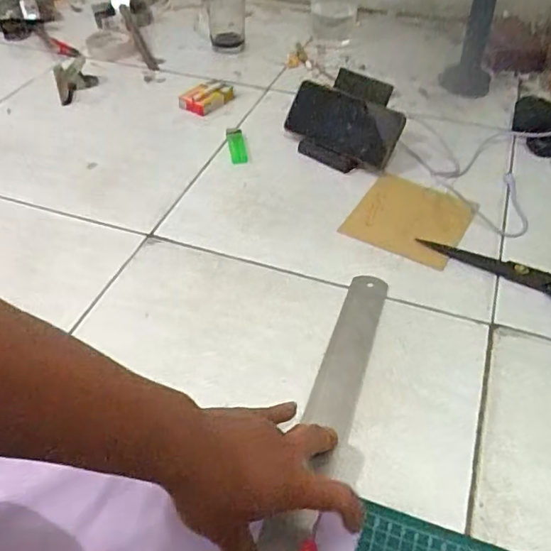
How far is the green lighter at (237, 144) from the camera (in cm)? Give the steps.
Opposite edges: (233, 128), (241, 164)
True span: about 5.2 cm
Span in pixels = sqrt((241 - 233)^2 + (164 - 128)^2) = 37 px
Focal length: about 530 px
Distance from the camera = focal length * true span / span in pixels = 530 * 5.2 / 37 = 74.5 cm
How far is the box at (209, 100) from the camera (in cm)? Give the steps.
Opposite edges: (184, 110), (228, 84)
True span: about 8.2 cm
Span in pixels = sqrt((228 - 184)^2 + (110 - 84)^2) = 51 px
Distance from the camera = focal length * true span / span in pixels = 530 * 8.2 / 51 = 85.2 cm
